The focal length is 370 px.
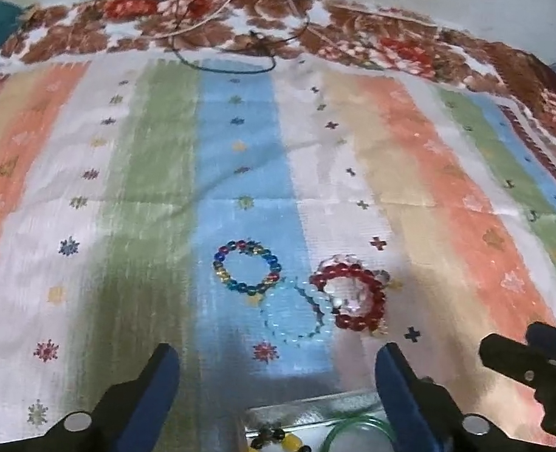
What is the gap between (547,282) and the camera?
420 mm

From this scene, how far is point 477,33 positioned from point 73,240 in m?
1.24

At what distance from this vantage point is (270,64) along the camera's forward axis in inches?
27.09

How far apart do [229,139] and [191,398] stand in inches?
13.58

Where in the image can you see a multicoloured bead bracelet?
(247, 268)

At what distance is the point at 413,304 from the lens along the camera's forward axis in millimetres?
357

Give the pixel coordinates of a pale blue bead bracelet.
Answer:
(295, 313)

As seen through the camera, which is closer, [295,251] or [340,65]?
[295,251]

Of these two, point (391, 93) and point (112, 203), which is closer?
point (112, 203)

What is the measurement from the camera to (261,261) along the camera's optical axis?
367 mm

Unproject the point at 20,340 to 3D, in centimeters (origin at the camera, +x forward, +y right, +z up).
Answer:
(25.7, -22.5, -9.4)

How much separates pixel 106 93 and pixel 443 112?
0.63 m

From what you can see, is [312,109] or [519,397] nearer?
[519,397]

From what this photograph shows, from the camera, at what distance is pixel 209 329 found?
0.31 m

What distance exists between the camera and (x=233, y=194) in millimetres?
424

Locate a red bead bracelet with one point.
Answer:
(350, 298)

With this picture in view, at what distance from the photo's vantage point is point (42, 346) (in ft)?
0.85

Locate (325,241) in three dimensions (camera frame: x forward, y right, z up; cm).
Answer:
(39.7, 5.1, -1.6)

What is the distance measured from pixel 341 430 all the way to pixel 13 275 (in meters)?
0.33

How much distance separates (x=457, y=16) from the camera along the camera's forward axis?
0.93m
